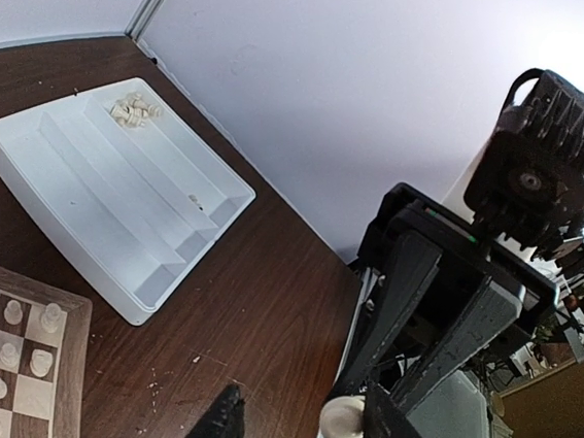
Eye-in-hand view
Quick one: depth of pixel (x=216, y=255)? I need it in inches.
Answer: 17.8 in
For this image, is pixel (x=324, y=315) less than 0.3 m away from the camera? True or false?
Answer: false
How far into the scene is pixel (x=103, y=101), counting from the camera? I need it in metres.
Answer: 0.430 m
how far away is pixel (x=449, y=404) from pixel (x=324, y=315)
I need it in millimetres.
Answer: 382 mm
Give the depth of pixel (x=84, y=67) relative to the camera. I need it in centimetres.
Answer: 46.3 cm
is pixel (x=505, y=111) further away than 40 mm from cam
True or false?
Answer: true
